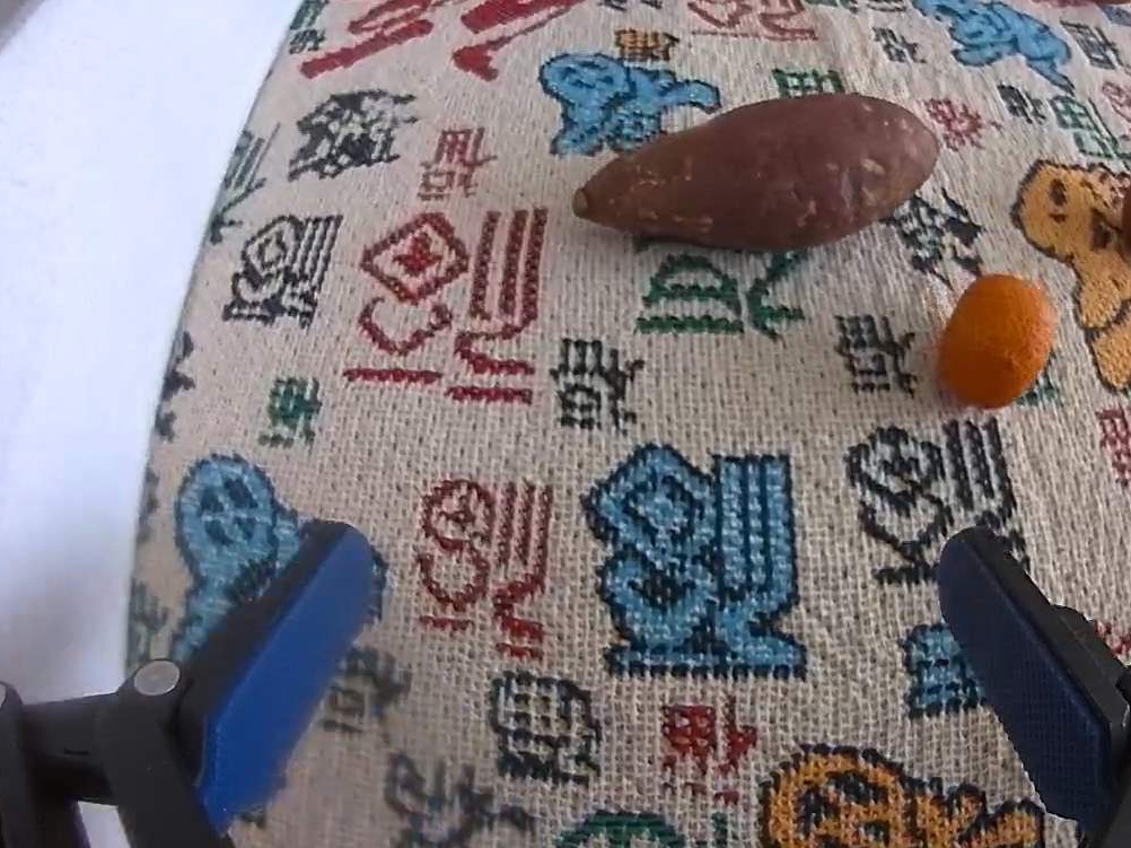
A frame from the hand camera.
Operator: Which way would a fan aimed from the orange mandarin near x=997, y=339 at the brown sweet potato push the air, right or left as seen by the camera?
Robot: left
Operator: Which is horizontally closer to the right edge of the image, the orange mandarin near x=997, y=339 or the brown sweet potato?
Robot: the orange mandarin
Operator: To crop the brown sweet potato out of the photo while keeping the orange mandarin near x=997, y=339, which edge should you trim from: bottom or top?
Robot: top
